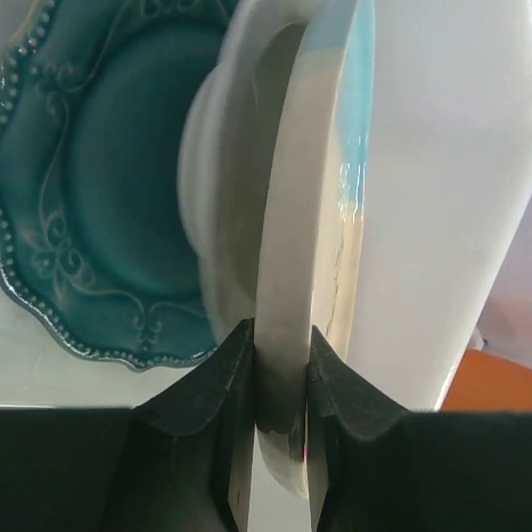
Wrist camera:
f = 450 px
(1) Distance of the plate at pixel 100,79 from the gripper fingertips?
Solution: It measures 120 mm.
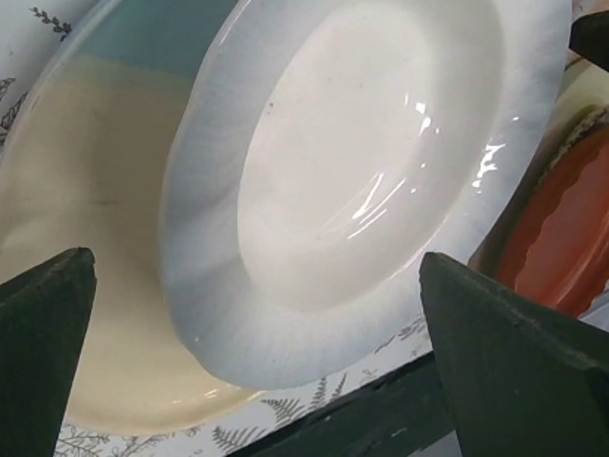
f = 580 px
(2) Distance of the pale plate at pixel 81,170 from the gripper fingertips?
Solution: It measures 60 mm.
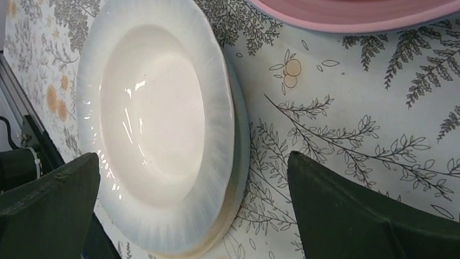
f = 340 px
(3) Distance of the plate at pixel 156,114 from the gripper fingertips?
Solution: It measures 120 mm.
